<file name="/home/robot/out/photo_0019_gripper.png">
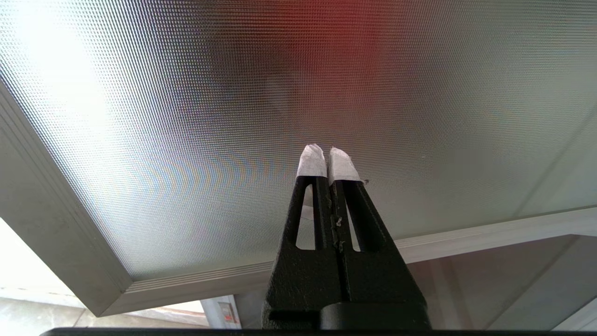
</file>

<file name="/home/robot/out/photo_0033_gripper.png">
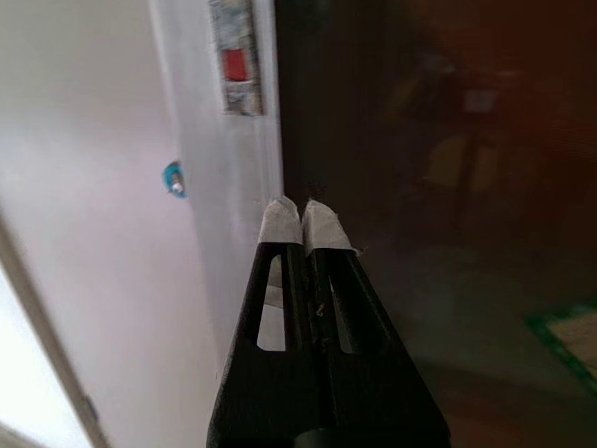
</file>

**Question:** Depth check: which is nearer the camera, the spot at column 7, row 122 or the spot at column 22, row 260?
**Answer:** spot at column 7, row 122

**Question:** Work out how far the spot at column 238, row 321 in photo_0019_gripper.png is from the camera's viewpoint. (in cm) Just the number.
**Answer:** 60.9

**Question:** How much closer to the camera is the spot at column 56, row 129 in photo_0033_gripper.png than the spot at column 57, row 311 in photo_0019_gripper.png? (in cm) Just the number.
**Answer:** 50.7

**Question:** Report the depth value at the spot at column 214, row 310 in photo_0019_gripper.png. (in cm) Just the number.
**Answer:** 58.9

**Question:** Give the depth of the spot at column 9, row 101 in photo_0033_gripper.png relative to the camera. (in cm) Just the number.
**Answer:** 61.1

